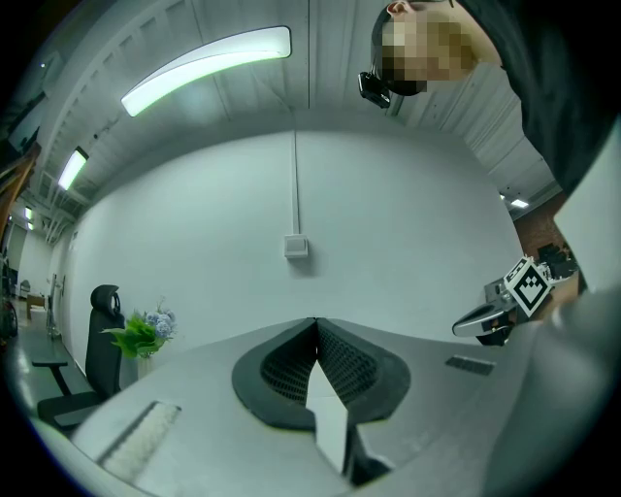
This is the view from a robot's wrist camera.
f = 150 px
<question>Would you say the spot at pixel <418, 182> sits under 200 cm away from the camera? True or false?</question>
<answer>true</answer>
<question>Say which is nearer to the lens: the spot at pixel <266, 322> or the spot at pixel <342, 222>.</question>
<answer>The spot at pixel <266, 322> is nearer.</answer>
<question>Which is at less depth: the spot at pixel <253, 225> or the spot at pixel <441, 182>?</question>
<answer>The spot at pixel <253, 225> is nearer the lens.</answer>
